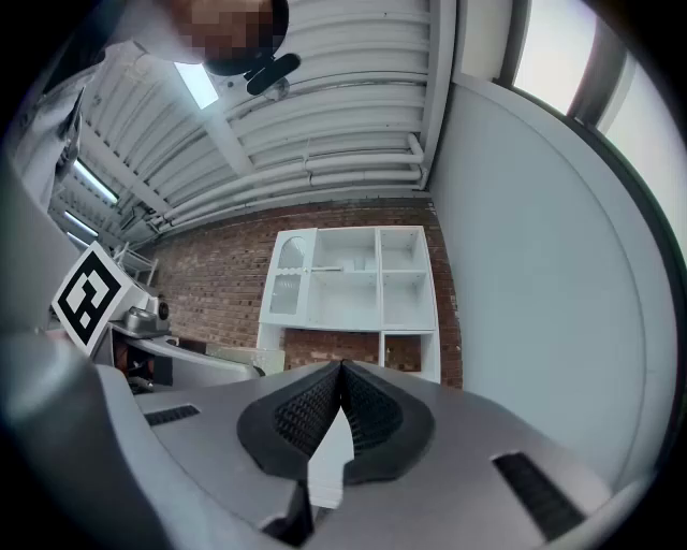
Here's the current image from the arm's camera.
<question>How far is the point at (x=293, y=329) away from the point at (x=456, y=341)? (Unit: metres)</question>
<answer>1.188</answer>
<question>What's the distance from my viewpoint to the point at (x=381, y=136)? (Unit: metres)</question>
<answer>1.288</answer>
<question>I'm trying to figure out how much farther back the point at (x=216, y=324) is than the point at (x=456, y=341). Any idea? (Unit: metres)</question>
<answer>0.277</answer>
